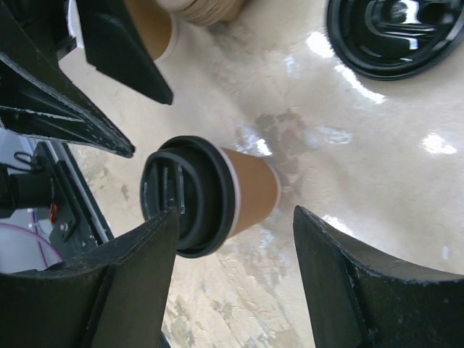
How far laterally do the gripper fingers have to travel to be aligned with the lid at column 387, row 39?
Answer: Right: 105 mm
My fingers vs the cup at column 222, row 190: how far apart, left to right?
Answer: Left: 8 mm
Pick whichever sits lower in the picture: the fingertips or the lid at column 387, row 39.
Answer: The fingertips
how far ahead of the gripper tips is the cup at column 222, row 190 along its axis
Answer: Around 29 mm
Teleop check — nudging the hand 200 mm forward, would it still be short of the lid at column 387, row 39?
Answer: No
